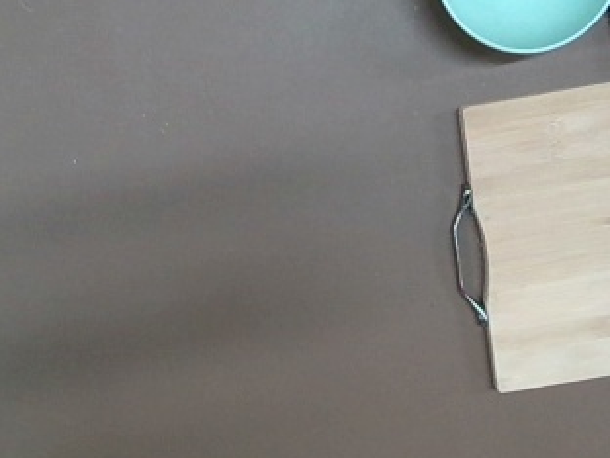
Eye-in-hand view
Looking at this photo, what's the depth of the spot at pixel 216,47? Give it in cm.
About 56.8 cm.

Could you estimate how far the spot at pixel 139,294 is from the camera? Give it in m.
I'd say 0.609 m.

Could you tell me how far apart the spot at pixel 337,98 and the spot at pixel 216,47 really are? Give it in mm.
Best guess: 98 mm.

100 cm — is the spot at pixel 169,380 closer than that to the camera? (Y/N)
Y

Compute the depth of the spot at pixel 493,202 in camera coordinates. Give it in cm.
57.9 cm, roughly.

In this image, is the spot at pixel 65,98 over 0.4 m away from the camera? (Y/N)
Y

